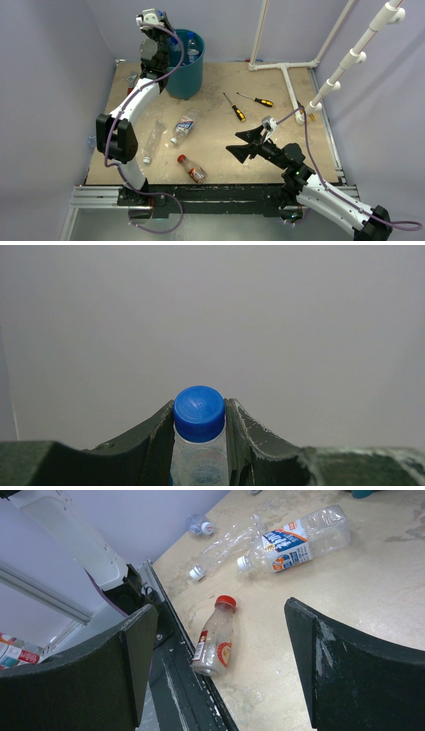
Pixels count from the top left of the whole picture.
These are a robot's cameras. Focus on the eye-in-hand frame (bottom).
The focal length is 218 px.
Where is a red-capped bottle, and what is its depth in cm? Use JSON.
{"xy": [215, 640], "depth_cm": 39.2}
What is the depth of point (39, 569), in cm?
62.1
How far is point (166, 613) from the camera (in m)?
0.57
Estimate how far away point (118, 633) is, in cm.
9.5
